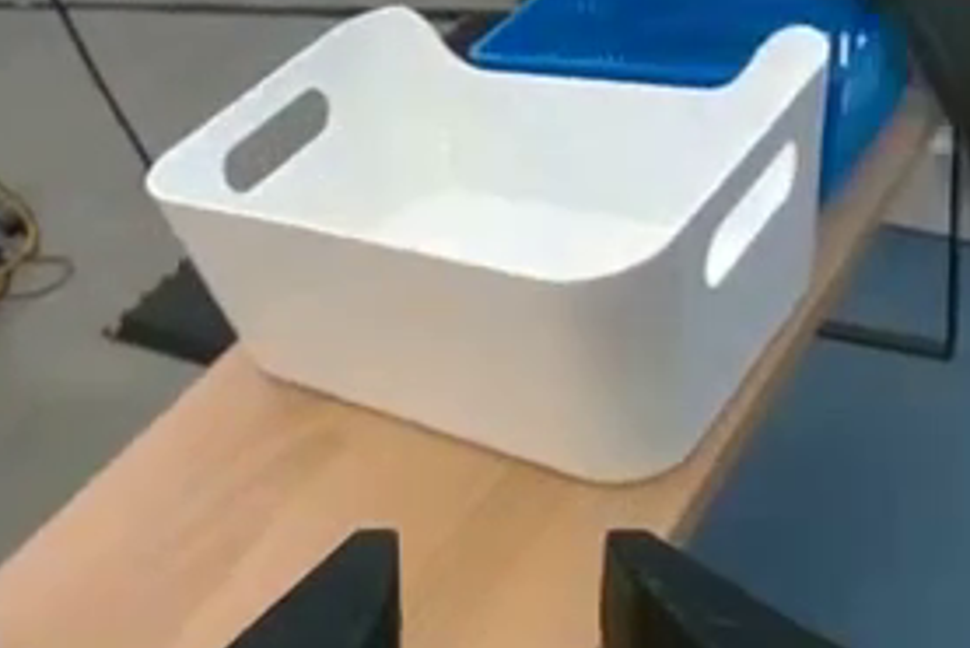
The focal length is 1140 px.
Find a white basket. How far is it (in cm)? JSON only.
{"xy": [548, 313], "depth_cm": 29.7}
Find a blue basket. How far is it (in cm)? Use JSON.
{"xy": [663, 8], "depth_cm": 50.3}
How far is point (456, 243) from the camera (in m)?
0.451
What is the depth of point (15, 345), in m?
2.486
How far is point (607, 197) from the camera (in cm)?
42.7
